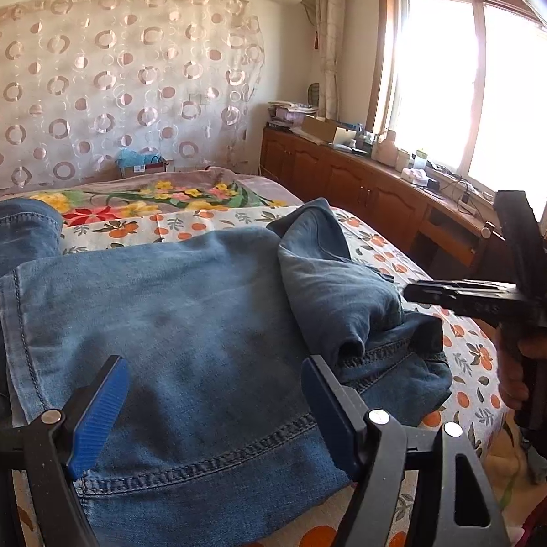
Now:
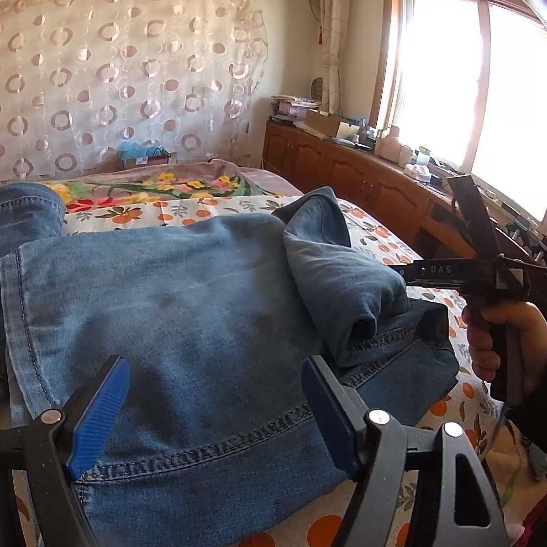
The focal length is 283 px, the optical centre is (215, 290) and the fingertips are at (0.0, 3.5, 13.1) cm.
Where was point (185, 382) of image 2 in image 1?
[179, 400]
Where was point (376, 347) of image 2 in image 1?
[368, 363]
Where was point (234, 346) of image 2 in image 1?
[228, 364]
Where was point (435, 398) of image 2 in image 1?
[428, 410]
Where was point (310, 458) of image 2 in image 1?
[300, 473]
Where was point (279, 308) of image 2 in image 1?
[273, 324]
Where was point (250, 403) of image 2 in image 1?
[243, 420]
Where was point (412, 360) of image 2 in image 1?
[405, 373]
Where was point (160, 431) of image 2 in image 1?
[156, 448]
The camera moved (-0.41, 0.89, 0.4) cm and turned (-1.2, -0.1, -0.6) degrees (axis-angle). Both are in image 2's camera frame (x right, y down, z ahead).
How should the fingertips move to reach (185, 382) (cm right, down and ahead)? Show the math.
Match in image 1: (179, 400)
Lens distortion: too large to triangulate
Depth ~ 14.5 cm
Right of the camera ~ -1.6 cm
Down from the camera ~ 4.9 cm
From the fingertips = (right, down, depth) - fingertips = (-1.6, 4.9, 14.5) - (0.0, 3.5, 13.1) = (-1.6, 1.4, 1.4) cm
Between the fingers? maybe
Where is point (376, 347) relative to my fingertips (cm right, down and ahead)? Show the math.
Match in image 1: (368, 363)
Lens distortion: too large to triangulate
Depth ~ 16.9 cm
Right of the camera ~ 11.1 cm
Down from the camera ~ 3.9 cm
From the fingertips = (right, down, depth) - fingertips = (11.1, 3.9, 16.9) - (0.0, 3.5, 13.1) = (11.1, 0.4, 3.8) cm
Between the fingers? no
